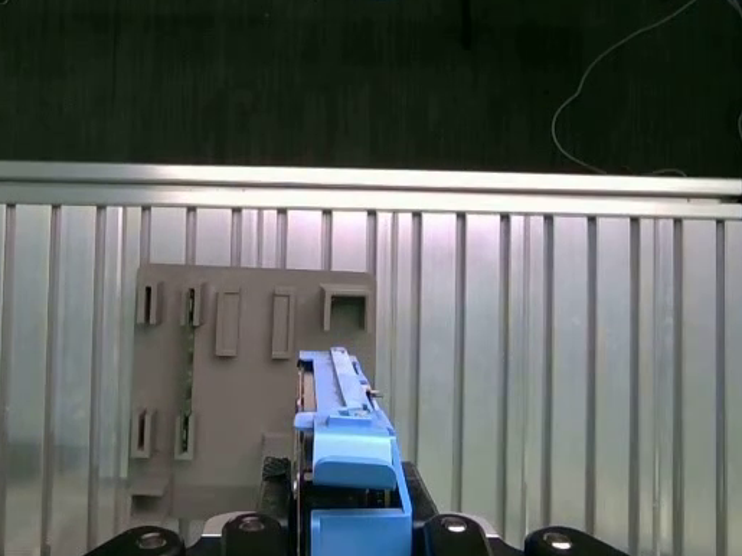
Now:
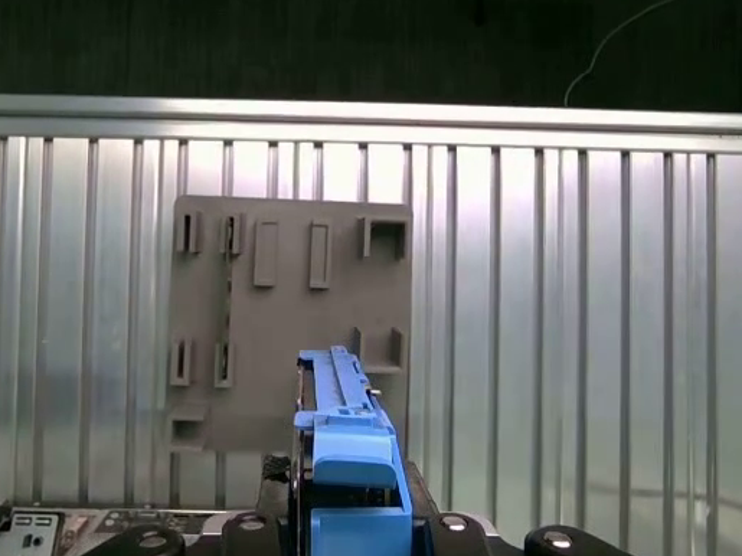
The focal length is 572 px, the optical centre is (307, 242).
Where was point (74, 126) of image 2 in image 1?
[39, 191]
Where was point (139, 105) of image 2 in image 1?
[103, 171]
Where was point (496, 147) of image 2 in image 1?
[461, 213]
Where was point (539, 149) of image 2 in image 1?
[505, 214]
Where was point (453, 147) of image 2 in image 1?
[418, 213]
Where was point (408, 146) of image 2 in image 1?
[373, 212]
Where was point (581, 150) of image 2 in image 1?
[547, 216]
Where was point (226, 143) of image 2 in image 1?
[190, 209]
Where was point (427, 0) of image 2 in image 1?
[414, 24]
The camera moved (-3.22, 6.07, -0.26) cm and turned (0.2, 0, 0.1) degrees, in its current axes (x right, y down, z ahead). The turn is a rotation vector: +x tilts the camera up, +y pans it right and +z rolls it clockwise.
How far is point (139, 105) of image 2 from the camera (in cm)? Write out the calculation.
In image 1: (103, 171)
Lens distortion: small
Without the rotation = (103, 171) rotated by (-0.2, 0, -0.1) degrees = (103, 173)
Parallax in y = 173 - 105 = 68 px
Pixels from centre = 173 - 242 = -69 px
Depth = (focal length * move down - pixels from centre * move ahead) / parallax = (572 * 6.07 - (-69) * (-0.26)) / 68 = (3472.04 - 17.94) / 68 = 3454.1 / 68 = 50.8 cm
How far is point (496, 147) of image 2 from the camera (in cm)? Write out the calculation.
In image 1: (461, 213)
Lens distortion: small
Without the rotation = (461, 213) rotated by (-0.2, 0, -0.1) degrees = (461, 215)
Parallax in y = 215 - 147 = 68 px
Pixels from centre = 215 - 242 = -27 px
Depth = (focal length * move down - pixels from centre * move ahead) / parallax = (572 * 6.07 - (-27) * (-0.26)) / 68 = (3472.04 - 7.02) / 68 = 3465.02 / 68 = 51.0 cm
